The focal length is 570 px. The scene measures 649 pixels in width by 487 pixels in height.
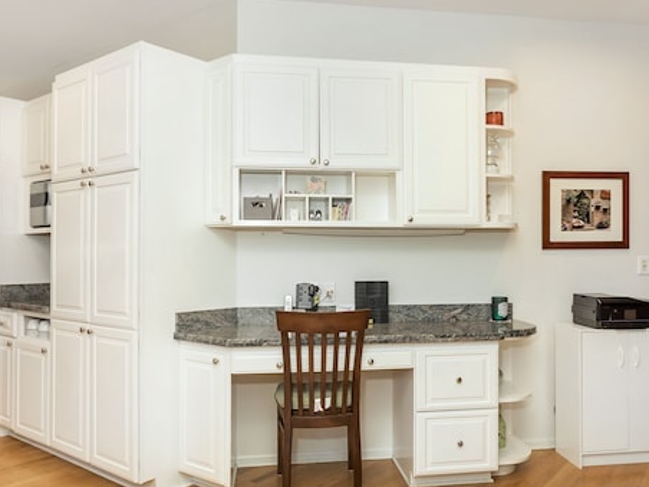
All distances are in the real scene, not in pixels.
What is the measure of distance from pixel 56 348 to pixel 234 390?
1041 mm

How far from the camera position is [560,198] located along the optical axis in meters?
3.57

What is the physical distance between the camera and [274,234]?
3362mm

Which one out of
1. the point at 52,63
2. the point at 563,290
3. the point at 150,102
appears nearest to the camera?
the point at 150,102

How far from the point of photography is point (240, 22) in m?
3.37

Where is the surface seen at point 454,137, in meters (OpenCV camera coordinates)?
(0.72, -0.59, 3.14)

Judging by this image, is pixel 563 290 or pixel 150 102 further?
pixel 563 290

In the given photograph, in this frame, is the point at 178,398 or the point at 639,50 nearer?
the point at 178,398

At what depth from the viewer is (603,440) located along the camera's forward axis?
3.12m

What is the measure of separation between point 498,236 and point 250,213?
1.56m

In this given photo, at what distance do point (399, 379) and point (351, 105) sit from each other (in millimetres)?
1541

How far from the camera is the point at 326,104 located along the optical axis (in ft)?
10.1

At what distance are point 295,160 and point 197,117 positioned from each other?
579 mm

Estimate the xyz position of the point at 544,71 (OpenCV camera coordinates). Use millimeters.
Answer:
(1406, -1095, 3596)

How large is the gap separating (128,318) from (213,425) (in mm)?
676

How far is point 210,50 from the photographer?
138 inches

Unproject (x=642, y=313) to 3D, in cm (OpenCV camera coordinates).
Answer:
(181, 40, 314)

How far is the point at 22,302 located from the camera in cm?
379

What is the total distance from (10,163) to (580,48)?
152 inches

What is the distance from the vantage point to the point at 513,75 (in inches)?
130

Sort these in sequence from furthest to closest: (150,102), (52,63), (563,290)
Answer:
(52,63)
(563,290)
(150,102)

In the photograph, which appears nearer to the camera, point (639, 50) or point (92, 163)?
point (92, 163)

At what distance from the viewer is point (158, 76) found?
291 cm
